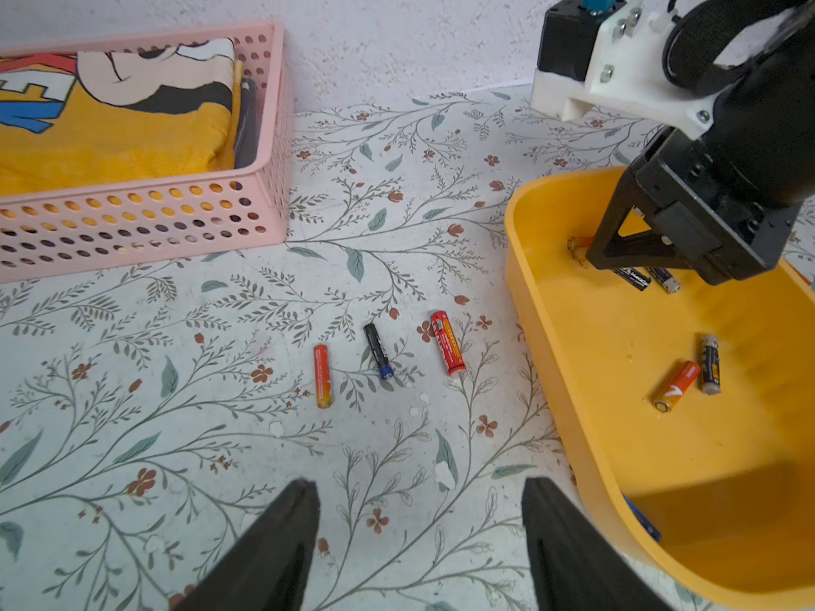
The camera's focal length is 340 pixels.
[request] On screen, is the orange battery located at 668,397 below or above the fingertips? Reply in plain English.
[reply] The orange battery located at 668,397 appears above the fingertips in the image.
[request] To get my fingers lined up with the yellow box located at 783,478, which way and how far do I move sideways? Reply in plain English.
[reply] The lateral move that lines the hand up with the yellow box is 218 millimetres to the right.
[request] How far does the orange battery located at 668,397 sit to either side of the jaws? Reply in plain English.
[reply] The lateral offset of the orange battery located at 668,397 from the gripper fingertips is 157 millimetres to the right.
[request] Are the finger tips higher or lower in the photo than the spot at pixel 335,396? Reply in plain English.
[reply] In the photo, the finger tips appear lower than the spot at pixel 335,396.
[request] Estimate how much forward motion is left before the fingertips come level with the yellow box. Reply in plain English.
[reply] Ignoring sideways offset, the yellow box is ahead of the fingertips along the gripper's axis by 79 millimetres.
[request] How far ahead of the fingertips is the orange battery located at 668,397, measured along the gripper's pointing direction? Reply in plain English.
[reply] Looking down the gripper's axis, the fingertips are behind the orange battery located at 668,397 by 111 millimetres.
